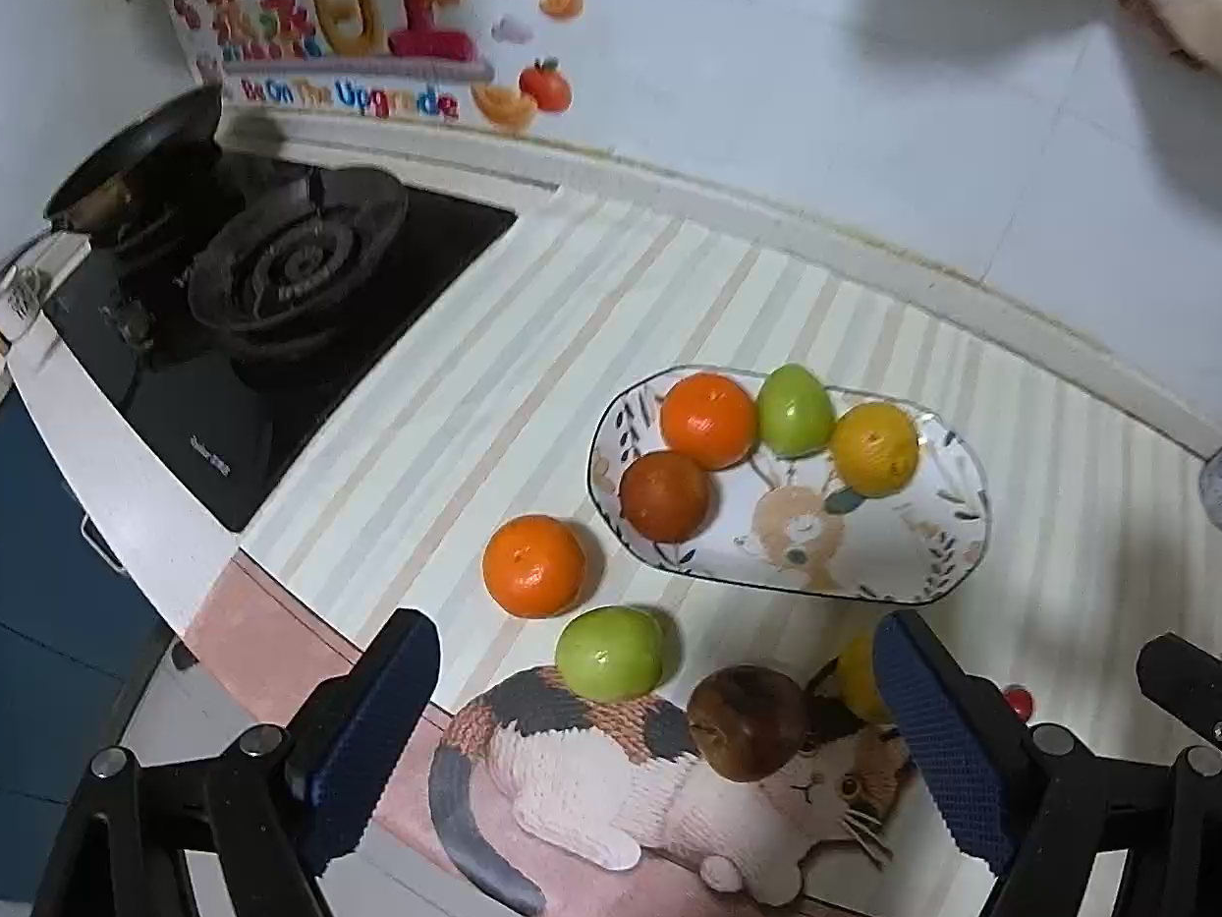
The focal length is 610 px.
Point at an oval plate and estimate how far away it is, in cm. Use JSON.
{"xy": [787, 525], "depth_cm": 39.5}
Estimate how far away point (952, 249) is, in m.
0.461
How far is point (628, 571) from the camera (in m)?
0.386
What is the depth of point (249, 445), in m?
0.428
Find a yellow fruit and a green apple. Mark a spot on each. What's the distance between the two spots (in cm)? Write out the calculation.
Yellow fruit: pixel (874, 454), depth: about 36.3 cm
Green apple: pixel (607, 649), depth: about 30.9 cm
Difference in the image plane: about 19.4 cm
Depth difference = 36.3 - 30.9 = 5.4 cm
Straight-line distance = sqrt(difference in the image plane^2 + depth difference^2) = sqrt(19.4^2 + 5.4^2) = 20.1 cm
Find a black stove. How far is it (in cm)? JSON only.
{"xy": [236, 312], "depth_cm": 47.6}
